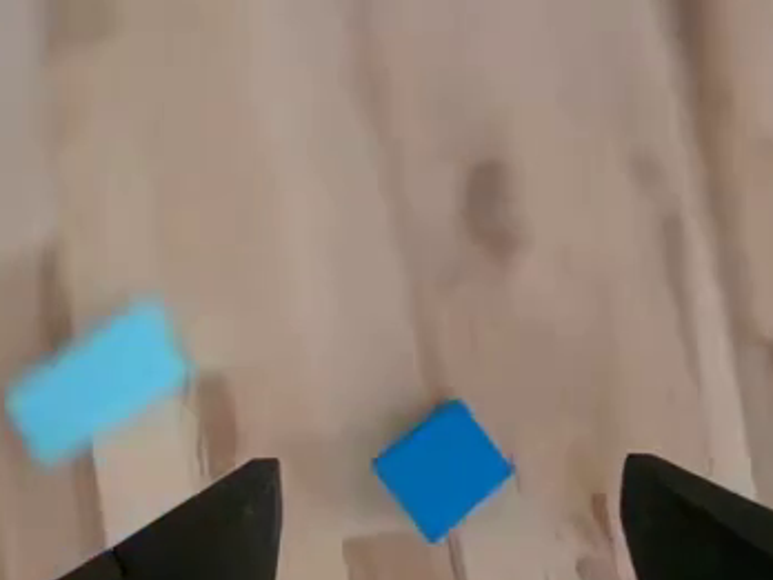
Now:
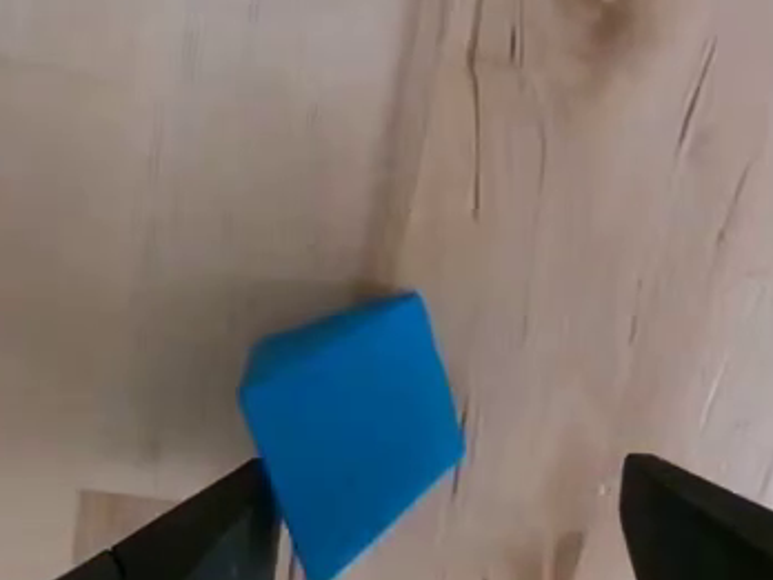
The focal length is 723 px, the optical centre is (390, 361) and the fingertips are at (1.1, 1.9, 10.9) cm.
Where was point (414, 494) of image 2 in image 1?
[485, 492]
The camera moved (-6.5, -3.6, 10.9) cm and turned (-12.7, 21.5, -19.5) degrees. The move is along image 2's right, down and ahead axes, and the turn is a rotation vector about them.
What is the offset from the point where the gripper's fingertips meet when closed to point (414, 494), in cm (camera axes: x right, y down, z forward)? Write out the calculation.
Same point in image 1: (485, 492)
Lens distortion: small
Without the rotation = (485, 492) rotated by (12.7, -21.5, 19.5) degrees = (192, 310)
Parallax in x = 192 - 414 = -222 px
Pixels from centre = 192 - 390 = -198 px
Depth = (focal length * move right - pixels from centre * move ahead) / parallax = (723 * (-6.5) - (-198) * 10.9) / (-222) = (-4699.5 - (-2158.2)) / (-222) = -2541.3 / (-222) = 11.4 cm
Right of the camera = (x - centre x) * depth / focal length = (414 - 390) * 11.4 / 723 = 0.4 cm
Down from the camera = (y - centre y) * depth / focal length = (494 - 361) * 11.4 / 723 = 2.1 cm
Offset = (right, down, depth) - fingertips = (0.4, 2.1, 11.4) - (1.1, 1.9, 10.9) = (-0.7, 0.2, 0.5) cm
Between the fingers? yes
